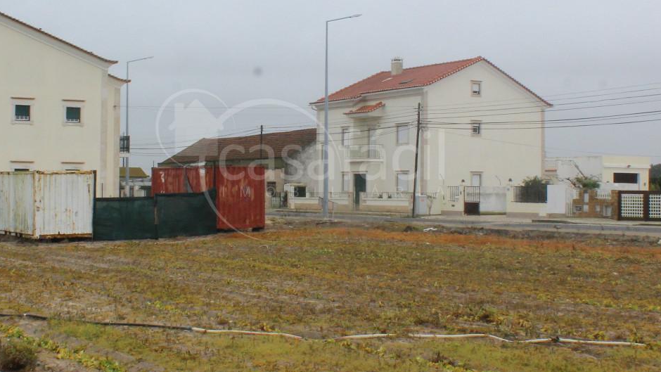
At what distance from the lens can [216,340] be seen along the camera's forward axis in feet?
32.2

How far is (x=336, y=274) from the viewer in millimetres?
17413

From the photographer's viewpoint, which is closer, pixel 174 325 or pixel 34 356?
pixel 34 356

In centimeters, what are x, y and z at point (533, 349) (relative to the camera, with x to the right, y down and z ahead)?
(207, 167, 961)

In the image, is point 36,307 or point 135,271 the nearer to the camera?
point 36,307

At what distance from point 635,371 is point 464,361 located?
153cm

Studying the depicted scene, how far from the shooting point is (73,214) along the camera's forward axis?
90.4ft

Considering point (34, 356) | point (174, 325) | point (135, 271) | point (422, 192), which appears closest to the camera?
point (34, 356)

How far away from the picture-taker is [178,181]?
118ft

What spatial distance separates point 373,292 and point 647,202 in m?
32.3

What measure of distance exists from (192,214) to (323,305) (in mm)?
17733

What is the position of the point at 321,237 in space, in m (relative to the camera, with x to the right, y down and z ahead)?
(-0.31, 1.65, 29.96)

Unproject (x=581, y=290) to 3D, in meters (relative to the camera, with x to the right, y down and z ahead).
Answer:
(4.09, 1.70, 15.40)

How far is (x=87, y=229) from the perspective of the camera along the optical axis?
2790 centimetres

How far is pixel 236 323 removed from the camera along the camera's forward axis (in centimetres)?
1108

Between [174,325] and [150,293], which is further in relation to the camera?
[150,293]

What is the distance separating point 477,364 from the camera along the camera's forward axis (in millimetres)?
8753

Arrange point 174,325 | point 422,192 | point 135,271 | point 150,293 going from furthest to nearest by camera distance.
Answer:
point 422,192
point 135,271
point 150,293
point 174,325

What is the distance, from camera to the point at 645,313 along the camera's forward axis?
12560 millimetres

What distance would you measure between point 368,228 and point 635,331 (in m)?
24.4

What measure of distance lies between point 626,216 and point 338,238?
67.3 ft

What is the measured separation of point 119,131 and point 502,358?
42617mm

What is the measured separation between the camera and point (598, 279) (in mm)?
17164
